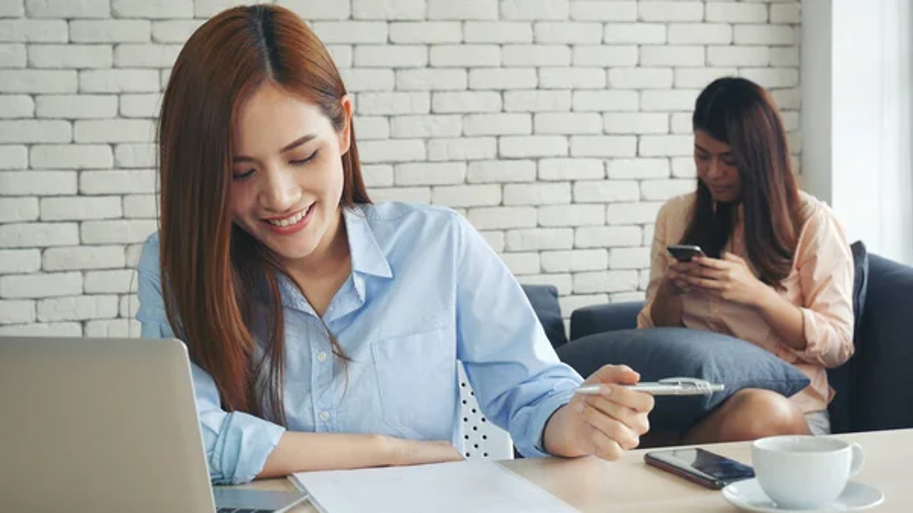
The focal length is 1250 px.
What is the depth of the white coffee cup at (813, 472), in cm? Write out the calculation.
Edge pixels: (752, 462), (862, 462)
Real span ≈ 11.8 cm
Span in the image = 862 − 752 = 110 px
Depth = focal length × real span / span in the image = 1250 × 11.8 / 110 = 134.1 cm
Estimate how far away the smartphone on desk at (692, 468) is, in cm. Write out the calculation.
Edge pixels: (643, 456), (754, 477)
Real span ≈ 14.0 cm
Span in the image = √((754 − 643)² + (477 − 456)²) = 113 px
Depth = focal length × real span / span in the image = 1250 × 14.0 / 113 = 154.9 cm
